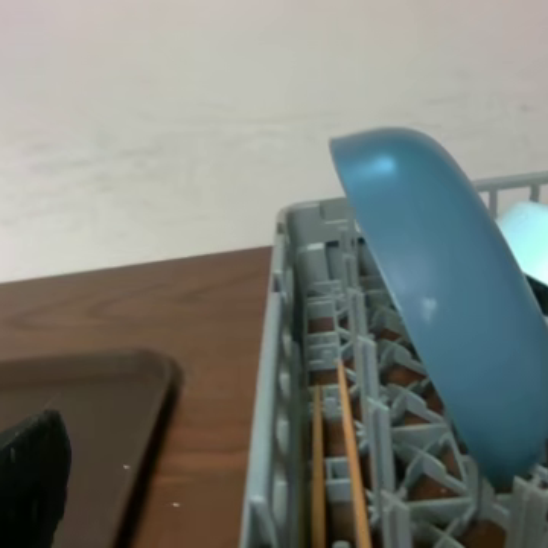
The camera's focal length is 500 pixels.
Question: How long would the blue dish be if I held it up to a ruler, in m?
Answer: 0.155 meters.

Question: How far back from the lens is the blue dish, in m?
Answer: 0.187 meters.

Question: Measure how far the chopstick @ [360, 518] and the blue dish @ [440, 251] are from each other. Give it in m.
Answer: 0.165 meters.

